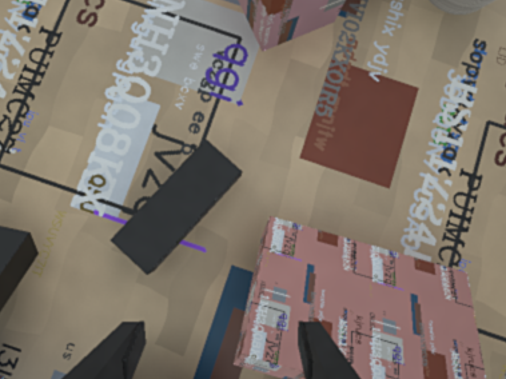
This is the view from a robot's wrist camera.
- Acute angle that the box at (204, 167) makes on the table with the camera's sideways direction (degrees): 48
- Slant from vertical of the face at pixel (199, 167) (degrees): 90
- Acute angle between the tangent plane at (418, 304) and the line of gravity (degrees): 59
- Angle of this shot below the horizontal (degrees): 83
